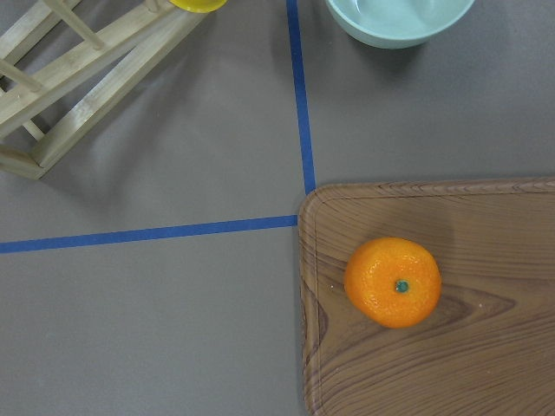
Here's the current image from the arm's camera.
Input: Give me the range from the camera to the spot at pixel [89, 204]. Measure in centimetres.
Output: 37.3
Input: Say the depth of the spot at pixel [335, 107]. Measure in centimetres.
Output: 37.2
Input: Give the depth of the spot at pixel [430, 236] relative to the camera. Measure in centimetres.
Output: 34.7
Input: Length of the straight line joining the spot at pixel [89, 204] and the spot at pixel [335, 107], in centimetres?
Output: 24.4
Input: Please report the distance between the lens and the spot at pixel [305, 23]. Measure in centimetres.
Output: 37.9
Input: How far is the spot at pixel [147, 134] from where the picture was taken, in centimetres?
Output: 37.6
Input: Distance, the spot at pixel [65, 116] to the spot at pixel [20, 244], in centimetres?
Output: 12.6
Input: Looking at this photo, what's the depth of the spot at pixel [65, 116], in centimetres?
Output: 36.7
